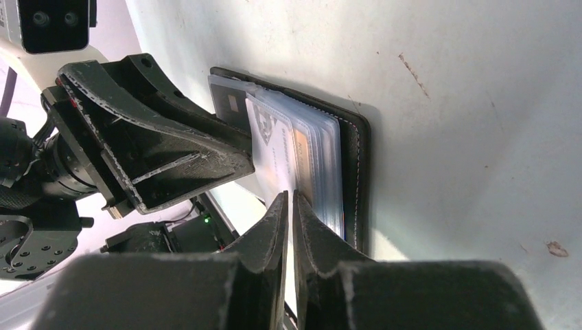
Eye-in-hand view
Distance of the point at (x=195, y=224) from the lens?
17.6 inches.
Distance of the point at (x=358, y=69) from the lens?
4.1 inches.
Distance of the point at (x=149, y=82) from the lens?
8.0 inches.
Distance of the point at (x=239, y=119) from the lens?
7.9 inches.
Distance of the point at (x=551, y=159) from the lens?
2.6 inches.
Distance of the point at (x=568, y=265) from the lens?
2.8 inches.
